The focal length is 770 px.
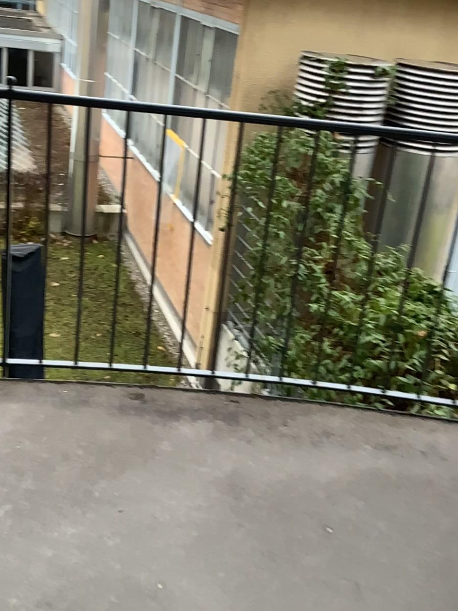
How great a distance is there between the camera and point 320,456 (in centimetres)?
259

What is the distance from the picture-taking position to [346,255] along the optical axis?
2.75m

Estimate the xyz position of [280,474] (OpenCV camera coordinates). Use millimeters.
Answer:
(160, 524, 2469)

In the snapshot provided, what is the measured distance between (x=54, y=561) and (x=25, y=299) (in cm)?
101

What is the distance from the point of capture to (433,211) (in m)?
2.68

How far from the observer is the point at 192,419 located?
2.69 metres

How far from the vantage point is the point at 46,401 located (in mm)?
2664

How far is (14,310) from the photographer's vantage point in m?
2.69

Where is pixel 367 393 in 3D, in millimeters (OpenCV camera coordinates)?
(508, 322, 2892)

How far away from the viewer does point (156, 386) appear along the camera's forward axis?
2.83 m

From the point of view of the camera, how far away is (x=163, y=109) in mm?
2536

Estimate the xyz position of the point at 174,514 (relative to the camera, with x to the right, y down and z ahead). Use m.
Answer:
(-0.15, 0.59, 2.22)

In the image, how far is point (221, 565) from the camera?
2068 mm

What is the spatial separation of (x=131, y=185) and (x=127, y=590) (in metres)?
1.30

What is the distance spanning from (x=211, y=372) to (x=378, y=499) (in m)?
0.77

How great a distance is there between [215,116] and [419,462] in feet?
4.31
